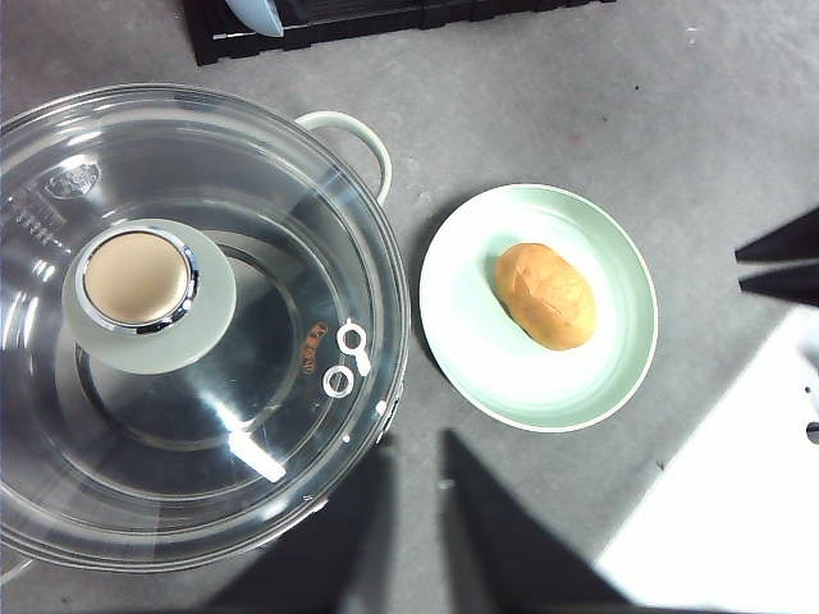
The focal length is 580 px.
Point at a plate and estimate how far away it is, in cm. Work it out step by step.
Position in the image: (539, 389)
Opposite edges: (538, 186), (538, 430)
Size in the image = 430 − 186 = 244 px
Real size ≈ 20.5 cm
Distance from the camera = focal length × real size ÷ size in the image = 580 × 20.5 ÷ 244 = 48.7 cm
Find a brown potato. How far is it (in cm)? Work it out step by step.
Position in the image: (547, 297)
Opposite edges: (504, 253), (589, 338)
Size in the image = √((589 − 504)² + (338 − 253)²) = 120 px
Real size ≈ 9.3 cm
Distance from the camera = focal length × real size ÷ size in the image = 580 × 9.3 ÷ 120 = 45.0 cm
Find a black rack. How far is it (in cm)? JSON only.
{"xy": [311, 22], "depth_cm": 47.7}
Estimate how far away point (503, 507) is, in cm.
9.2
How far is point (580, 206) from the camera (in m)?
0.51
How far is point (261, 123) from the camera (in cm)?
32.1
